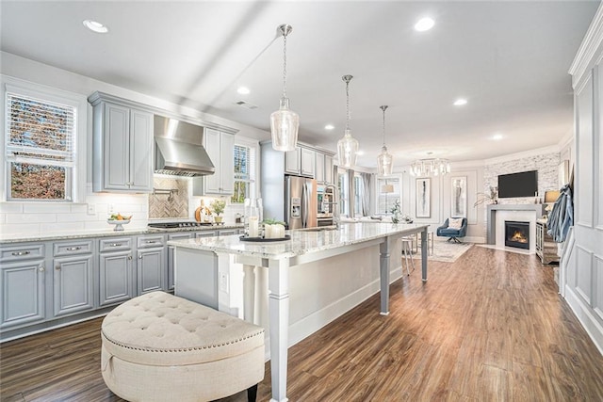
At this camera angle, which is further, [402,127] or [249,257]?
[402,127]

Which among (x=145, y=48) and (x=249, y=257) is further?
(x=145, y=48)

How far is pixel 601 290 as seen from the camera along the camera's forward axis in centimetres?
251

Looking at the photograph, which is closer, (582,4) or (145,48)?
(582,4)

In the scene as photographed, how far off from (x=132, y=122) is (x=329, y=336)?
10.8ft

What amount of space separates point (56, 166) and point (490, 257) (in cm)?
792

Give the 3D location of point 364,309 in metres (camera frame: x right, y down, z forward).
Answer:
(0.70, 1.21, 3.41)

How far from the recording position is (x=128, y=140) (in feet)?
12.0

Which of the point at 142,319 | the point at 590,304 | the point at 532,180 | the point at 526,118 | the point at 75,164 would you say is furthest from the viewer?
the point at 532,180

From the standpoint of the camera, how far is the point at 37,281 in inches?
109

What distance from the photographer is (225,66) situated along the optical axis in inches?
128

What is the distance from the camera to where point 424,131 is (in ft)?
19.6

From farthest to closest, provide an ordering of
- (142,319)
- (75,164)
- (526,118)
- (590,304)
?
(526,118)
(75,164)
(590,304)
(142,319)

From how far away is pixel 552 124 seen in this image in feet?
18.1

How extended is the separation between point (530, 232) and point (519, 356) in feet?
22.6

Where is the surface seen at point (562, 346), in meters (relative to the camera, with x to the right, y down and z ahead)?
(2.11, 1.18, 2.47)

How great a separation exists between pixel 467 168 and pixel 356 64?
8.19 metres

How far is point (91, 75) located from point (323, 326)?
3.73 metres

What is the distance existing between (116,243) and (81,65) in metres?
1.92

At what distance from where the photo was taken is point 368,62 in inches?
125

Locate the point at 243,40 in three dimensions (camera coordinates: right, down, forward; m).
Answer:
(-0.52, -1.44, 2.72)

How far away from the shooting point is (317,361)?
7.41ft

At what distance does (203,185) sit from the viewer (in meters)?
4.57
